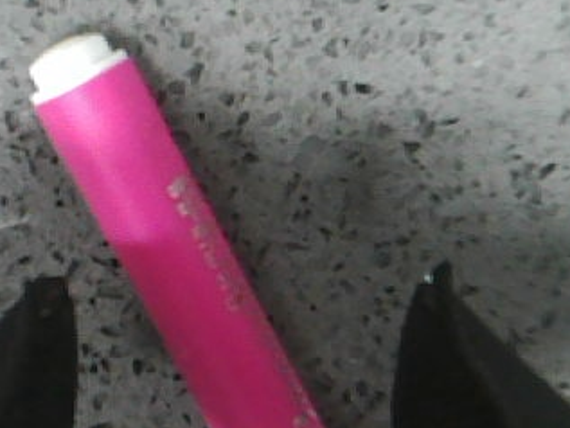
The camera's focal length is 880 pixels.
Guess how far the magenta pen near (196, 315) is from the lens.
Answer:
12.9 centimetres
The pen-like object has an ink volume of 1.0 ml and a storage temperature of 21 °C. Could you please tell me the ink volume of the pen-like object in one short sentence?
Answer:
Its ink volume is 1.0 ml.
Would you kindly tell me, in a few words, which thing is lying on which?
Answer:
Pink pen-like object on speckled surface.
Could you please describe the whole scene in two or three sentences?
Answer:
A bright pink, pen-like object with a white end lies diagonally on a grey surface covered in dark speckles. Two dark, blurry shapes, probably the gripper's fingers, reach in from the lower left and lower right. There is faded, pale lettering along the pink object.
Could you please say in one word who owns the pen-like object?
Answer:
Unknown.
